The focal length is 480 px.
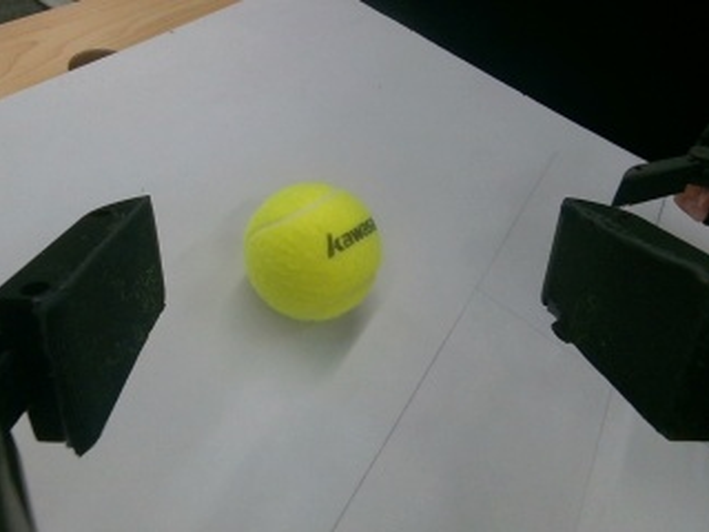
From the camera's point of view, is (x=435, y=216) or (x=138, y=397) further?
(x=435, y=216)

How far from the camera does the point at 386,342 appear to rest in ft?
0.844

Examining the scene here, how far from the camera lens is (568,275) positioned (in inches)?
3.89

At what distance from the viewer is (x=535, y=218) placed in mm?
357

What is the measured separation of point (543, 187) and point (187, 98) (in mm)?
275

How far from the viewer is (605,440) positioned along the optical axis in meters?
0.260

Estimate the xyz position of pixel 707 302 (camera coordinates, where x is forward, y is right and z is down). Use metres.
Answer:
(0.071, 0.050, 0.005)

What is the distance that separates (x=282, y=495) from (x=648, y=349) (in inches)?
6.38

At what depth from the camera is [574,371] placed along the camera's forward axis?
283mm

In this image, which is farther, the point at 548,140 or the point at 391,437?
the point at 548,140

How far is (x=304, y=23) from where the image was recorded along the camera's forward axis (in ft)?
1.429

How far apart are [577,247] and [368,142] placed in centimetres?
27.8

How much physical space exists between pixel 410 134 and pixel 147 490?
0.301 metres

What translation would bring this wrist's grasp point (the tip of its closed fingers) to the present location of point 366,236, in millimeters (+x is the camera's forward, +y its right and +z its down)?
(110, 8, -9)

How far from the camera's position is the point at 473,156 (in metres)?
0.383

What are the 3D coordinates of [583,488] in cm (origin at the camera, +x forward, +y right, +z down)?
(24.0, 11.1, 10.8)

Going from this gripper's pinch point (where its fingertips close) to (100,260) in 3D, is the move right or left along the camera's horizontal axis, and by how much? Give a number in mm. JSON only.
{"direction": "left", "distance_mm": 39}

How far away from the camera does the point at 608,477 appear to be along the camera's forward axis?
248 mm

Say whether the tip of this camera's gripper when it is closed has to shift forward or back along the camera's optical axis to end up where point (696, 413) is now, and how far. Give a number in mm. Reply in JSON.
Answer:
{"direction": "back", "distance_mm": 31}

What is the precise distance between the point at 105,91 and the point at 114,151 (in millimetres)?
59

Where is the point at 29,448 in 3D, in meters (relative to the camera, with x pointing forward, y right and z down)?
(0.179, -0.127, 0.072)

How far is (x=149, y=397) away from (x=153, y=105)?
206mm

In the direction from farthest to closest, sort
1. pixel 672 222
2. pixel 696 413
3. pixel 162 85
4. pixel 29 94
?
pixel 672 222 > pixel 162 85 > pixel 29 94 > pixel 696 413

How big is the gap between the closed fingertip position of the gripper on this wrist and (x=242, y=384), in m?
0.137

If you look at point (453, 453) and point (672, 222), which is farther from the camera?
point (672, 222)

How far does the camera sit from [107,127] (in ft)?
0.958

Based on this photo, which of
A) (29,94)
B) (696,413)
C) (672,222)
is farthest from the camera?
(672,222)
